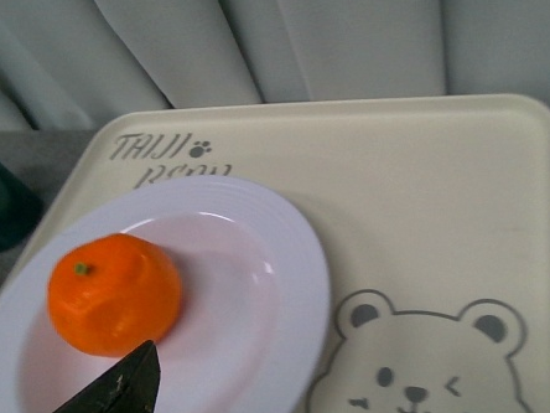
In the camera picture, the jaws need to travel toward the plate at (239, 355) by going down.
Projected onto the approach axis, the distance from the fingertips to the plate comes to 0.146 meters.
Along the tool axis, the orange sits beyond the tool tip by 0.147 meters.
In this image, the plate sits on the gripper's left.
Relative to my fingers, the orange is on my left.
